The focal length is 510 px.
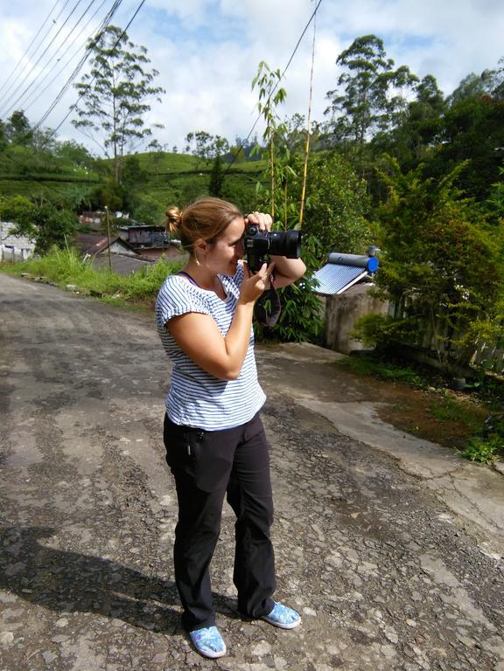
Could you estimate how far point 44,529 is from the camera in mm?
2545

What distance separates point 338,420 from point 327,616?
2.37m

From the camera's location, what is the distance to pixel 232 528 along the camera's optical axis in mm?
2607

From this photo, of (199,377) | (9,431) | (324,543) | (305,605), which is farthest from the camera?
(9,431)

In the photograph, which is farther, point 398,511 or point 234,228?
point 398,511

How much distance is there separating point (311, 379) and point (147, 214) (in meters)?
41.9

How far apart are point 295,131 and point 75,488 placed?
466 centimetres

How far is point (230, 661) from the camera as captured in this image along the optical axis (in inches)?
70.7

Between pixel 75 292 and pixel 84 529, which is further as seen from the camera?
pixel 75 292

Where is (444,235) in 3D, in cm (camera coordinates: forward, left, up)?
(518, -197, 102)

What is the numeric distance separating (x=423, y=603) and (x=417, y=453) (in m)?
1.68

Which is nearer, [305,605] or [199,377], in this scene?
[199,377]

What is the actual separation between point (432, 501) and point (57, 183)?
6000 cm

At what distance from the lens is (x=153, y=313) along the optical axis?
34.1 feet

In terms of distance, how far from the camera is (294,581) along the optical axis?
2250 mm

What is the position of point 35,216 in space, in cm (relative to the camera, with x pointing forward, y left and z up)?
(2825, 1209, 667)

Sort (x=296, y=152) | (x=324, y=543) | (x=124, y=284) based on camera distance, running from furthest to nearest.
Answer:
(x=124, y=284), (x=296, y=152), (x=324, y=543)

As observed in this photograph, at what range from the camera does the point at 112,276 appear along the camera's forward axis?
15.2 meters

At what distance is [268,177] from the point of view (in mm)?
6352

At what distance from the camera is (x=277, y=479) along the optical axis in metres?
3.20

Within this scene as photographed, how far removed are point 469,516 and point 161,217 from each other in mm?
44708

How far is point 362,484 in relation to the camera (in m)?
3.20

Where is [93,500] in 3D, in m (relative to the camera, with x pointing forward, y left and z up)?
(2.86, 0.90, -0.93)
